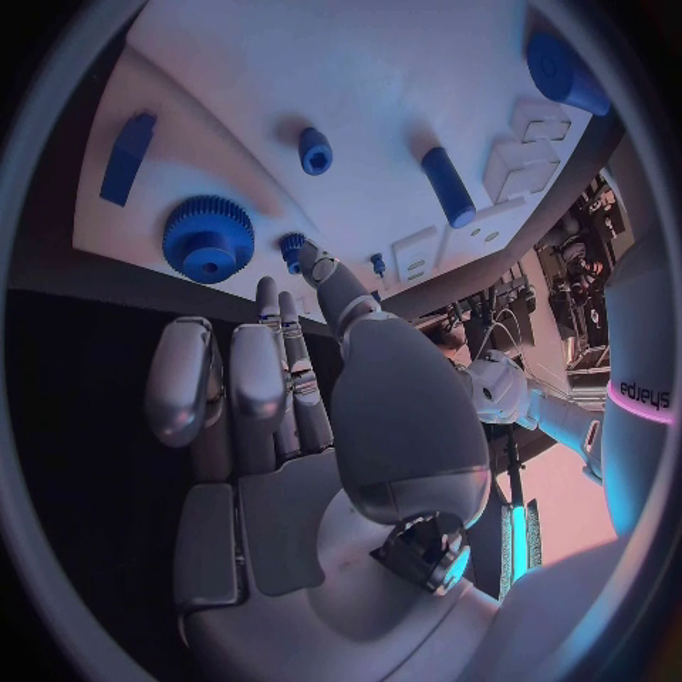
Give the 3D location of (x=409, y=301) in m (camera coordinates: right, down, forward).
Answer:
(0.174, -0.074, 0.428)

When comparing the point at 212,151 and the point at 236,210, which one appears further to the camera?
the point at 236,210

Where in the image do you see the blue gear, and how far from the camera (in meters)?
[208, 236], 0.088 meters

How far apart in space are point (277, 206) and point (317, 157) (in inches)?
2.15

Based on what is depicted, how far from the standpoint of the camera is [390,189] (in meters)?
0.11

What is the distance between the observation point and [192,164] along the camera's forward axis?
6.2 cm

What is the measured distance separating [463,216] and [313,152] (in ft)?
0.25

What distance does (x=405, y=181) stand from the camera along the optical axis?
10.2cm

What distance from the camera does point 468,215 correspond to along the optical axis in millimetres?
77

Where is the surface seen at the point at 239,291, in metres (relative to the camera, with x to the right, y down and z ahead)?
(-0.100, -0.041, 0.182)

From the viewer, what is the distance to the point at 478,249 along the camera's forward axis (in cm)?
23.0

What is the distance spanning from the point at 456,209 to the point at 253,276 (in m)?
0.17

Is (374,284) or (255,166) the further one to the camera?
(374,284)

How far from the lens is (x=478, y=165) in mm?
97

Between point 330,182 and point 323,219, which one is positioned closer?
point 330,182

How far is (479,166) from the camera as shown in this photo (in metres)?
0.10

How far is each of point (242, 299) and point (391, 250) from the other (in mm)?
177

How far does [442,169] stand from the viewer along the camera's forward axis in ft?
0.25
